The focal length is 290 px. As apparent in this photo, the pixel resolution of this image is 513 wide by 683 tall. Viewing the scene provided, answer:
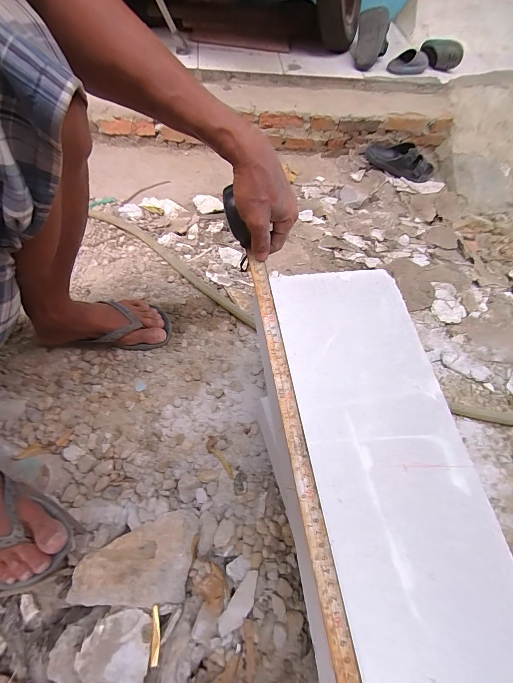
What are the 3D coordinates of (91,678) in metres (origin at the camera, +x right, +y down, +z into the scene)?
(-0.197, 0.402, 0.345)

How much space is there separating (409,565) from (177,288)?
612 mm

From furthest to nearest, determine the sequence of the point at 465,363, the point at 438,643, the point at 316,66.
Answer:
the point at 316,66 → the point at 465,363 → the point at 438,643

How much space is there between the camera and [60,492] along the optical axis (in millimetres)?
458

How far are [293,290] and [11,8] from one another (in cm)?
33.0

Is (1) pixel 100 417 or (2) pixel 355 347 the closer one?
(2) pixel 355 347

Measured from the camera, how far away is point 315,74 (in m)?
1.00

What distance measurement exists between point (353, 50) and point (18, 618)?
179.6 cm

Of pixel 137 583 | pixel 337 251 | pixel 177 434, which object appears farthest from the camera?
pixel 337 251

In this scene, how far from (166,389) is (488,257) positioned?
38.09 inches

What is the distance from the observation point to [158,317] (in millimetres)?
599

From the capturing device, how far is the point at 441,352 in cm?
63.0

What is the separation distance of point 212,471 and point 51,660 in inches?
11.41

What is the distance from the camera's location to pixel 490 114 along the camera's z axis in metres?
1.05

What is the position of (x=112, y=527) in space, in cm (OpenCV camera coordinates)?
(-22.4, 29.1, 45.1)

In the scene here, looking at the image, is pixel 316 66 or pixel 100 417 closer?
pixel 100 417

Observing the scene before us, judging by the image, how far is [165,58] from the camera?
27.7cm

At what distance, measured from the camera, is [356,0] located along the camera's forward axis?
107.9cm

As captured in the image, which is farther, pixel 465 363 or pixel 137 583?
pixel 465 363

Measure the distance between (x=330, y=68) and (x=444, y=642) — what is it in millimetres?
1428

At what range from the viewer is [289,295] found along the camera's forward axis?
0.39 meters

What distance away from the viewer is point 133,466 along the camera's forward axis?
488 millimetres

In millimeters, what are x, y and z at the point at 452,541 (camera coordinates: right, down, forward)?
(193, 196, 284)
